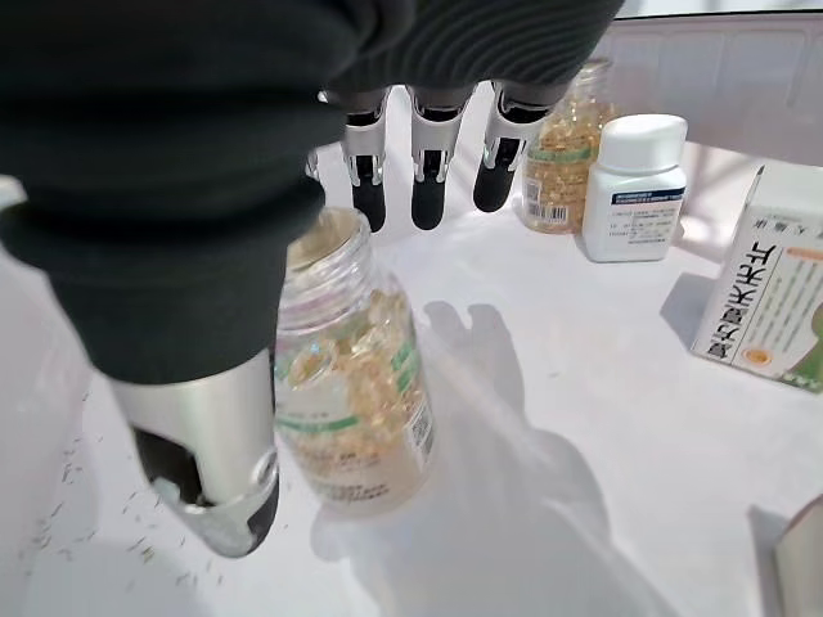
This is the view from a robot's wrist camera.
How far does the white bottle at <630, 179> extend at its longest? about 74 millimeters
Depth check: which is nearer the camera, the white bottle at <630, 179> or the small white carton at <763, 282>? the small white carton
